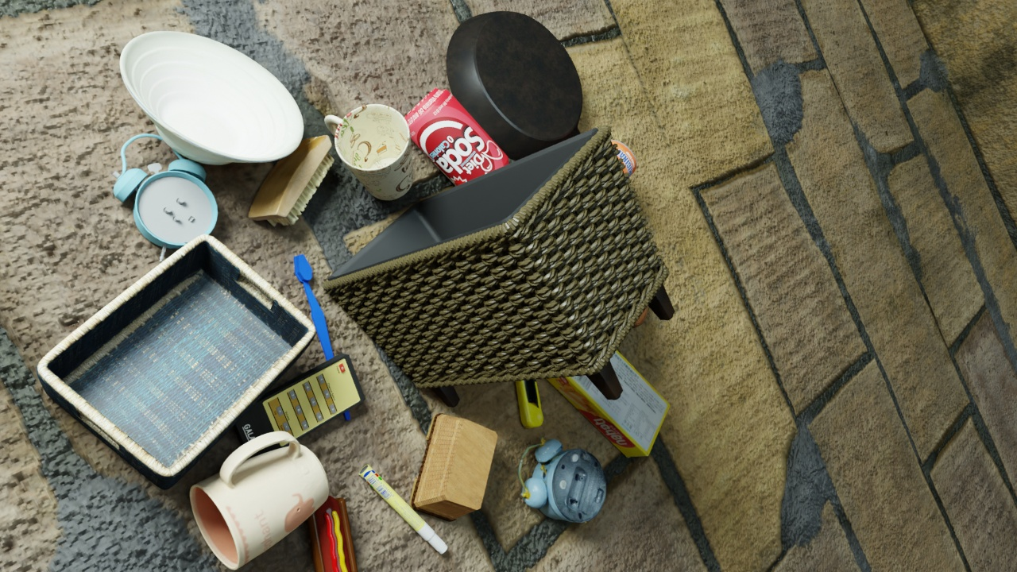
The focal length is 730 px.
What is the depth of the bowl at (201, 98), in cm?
73.0
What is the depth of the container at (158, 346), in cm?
65.9
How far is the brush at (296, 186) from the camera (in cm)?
79.1
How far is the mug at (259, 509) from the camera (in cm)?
67.1
